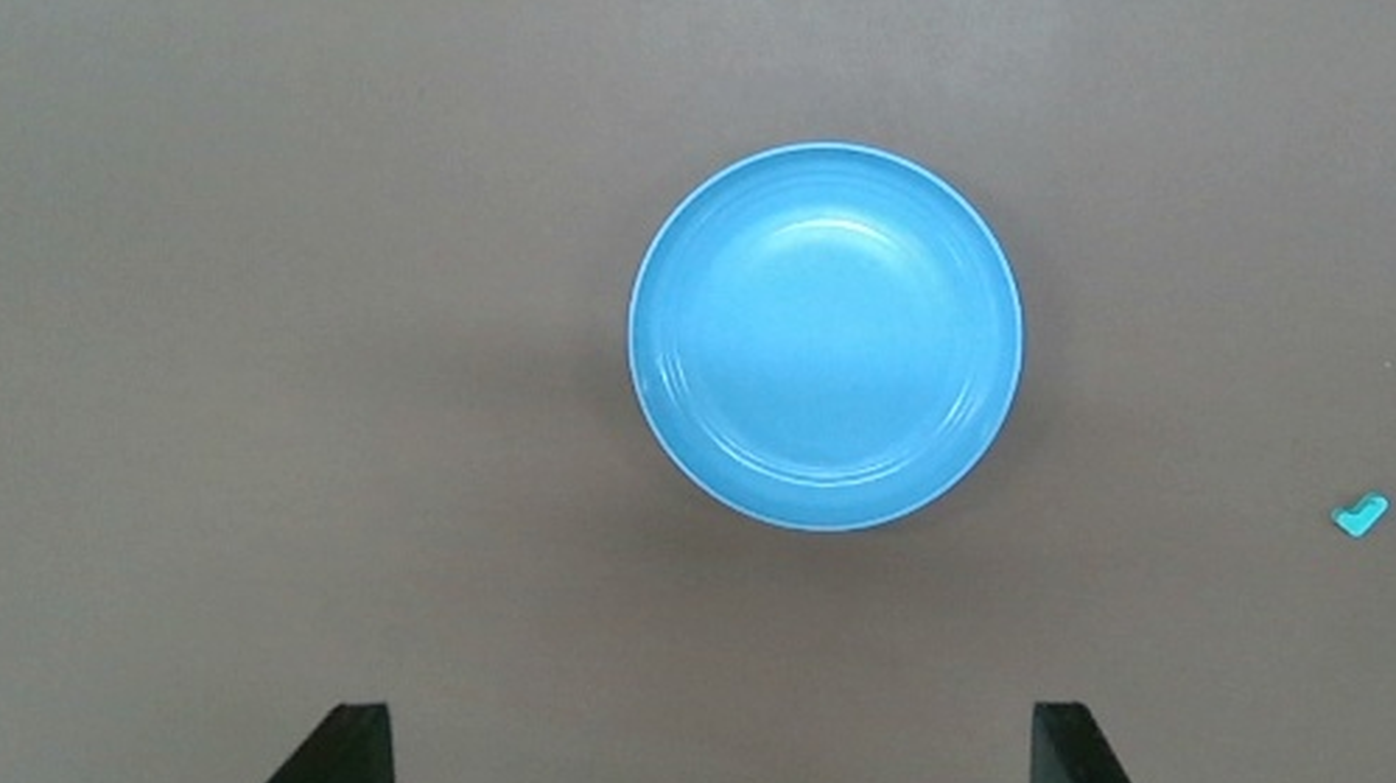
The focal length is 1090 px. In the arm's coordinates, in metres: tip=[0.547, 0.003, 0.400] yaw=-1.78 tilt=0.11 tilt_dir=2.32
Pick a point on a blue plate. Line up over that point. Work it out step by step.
Blue plate: at (826, 317)
Going straight down, the gripper lands at: (814, 298)
Gap right in the picture ≈ 0.006 m
Gap up in the picture ≈ -0.010 m
Picture right, in the arm's axes = (cos(yaw), sin(yaw)) = (cos(-1.78), sin(-1.78)) = (-0.208, -0.978)
Picture up, in the arm's axes = (-sin(yaw), cos(yaw)) = (0.978, -0.208)
Move = gap right × picture right + gap up × picture up = 0.006 × (-0.208, -0.978) + (-0.010) × (0.978, -0.208) = (-0.011, -0.004) m
Target = tip + move = (0.547, 0.003) + (-0.011, -0.004) = (0.536, -0.001) m
Distance to move = √((-0.011)² + (-0.004)²) = 0.012 m
Lined up already (within 0.02 m)? 0.012 < 0.02, so yes
